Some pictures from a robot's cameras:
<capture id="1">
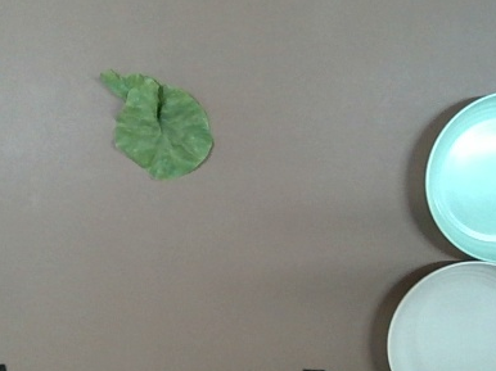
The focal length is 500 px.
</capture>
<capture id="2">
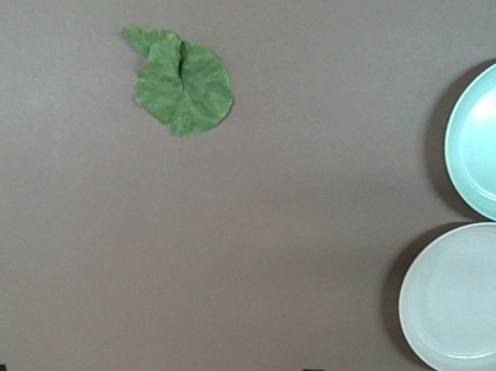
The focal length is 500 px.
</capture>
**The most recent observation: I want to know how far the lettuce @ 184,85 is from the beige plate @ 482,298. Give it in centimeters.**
About 45.0 cm, straight-line.

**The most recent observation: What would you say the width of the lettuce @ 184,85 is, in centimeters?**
Just about 10.6 cm.

